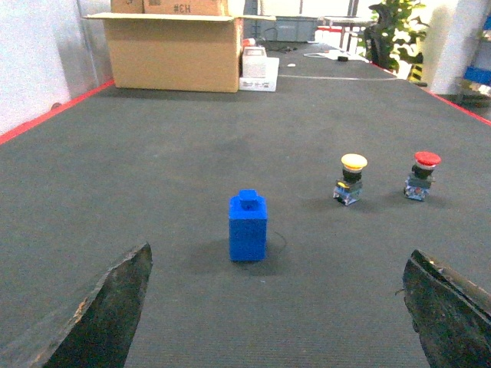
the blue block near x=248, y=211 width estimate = 0.044 m
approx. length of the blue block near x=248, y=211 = 0.093 m
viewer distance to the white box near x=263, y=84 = 1.166 m
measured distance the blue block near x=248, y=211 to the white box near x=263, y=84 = 0.903 m
